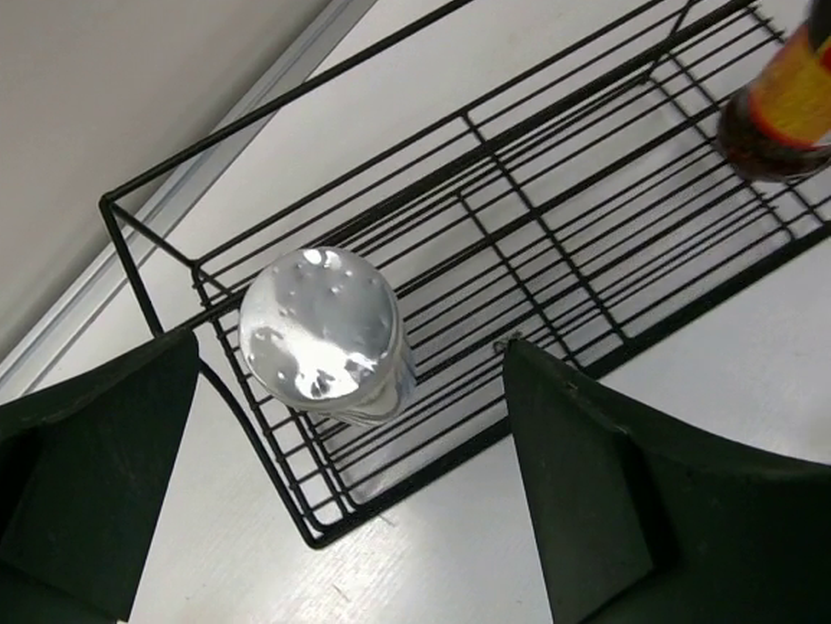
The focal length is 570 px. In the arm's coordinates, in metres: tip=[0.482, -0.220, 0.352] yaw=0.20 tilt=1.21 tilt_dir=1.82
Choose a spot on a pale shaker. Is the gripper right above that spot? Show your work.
Pale shaker: pixel (327, 336)
Spot straight below the gripper: (371, 378)
Offset right in the picture ≈ -0.014 m
Offset up in the picture ≈ 0.014 m
Picture right, in the arm's axes = (cos(yaw), sin(yaw)) = (cos(0.20), sin(0.20)) = (0.980, 0.199)
Picture up, in the arm's axes = (-sin(yaw), cos(yaw)) = (-0.199, 0.980)
Move = offset right × picture right + offset up × picture up = -0.014 × (0.980, 0.199) + 0.014 × (-0.199, 0.980) = (-0.017, 0.011) m
Target = tip + move = (0.482, -0.220) + (-0.017, 0.011) = (0.465, -0.209) m
Distance to move = √((-0.017)² + 0.011²) = 0.02025 m
Lined up (within 0.02 m)? 0.02025 ≥ 0.02, so no
